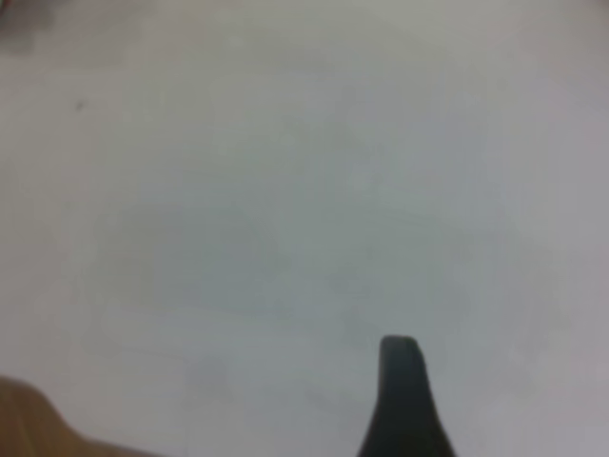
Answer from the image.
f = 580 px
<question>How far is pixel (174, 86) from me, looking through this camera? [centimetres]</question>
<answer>56.2 centimetres.</answer>
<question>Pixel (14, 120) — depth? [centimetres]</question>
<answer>52.6 centimetres.</answer>
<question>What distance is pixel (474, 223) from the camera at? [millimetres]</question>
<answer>513 millimetres.</answer>
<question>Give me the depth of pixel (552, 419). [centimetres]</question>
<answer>43.4 centimetres.</answer>
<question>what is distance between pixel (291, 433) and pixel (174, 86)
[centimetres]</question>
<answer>34.1 centimetres.</answer>
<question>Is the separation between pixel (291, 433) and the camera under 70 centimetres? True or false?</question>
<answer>True.</answer>
